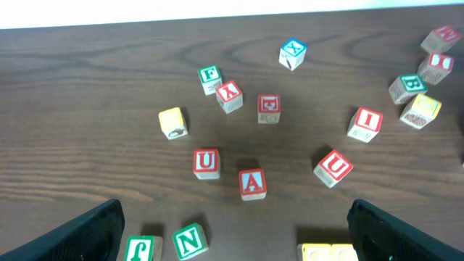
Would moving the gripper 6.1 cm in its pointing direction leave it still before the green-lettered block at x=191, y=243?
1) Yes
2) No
1) Yes
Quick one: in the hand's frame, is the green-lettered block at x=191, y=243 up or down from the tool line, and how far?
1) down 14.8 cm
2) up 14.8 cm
1) down 14.8 cm
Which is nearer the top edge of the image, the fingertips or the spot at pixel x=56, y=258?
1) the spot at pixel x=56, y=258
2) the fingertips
2) the fingertips
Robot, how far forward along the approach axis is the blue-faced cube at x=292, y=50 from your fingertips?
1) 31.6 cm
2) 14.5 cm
1) 31.6 cm
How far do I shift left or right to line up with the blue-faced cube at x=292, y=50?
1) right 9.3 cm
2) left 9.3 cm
1) right 9.3 cm
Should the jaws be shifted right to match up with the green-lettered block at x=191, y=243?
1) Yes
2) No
2) No
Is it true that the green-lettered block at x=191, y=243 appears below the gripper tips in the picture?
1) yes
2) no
1) yes
